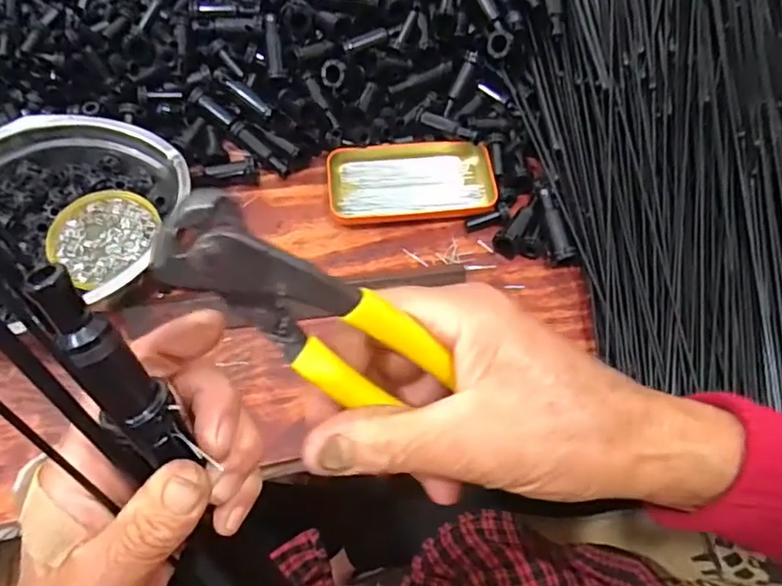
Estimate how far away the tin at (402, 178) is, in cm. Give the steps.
Opposite edges: (327, 188), (495, 177)
Physical size ~ 14.9 cm
Apparent size = sqrt((495 - 327)**2 + (188 - 177)**2) = 168 px
Focal length ~ 600 px
Depth = focal length * physical size / apparent size = 600 * 14.9 / 168 = 53.2 cm
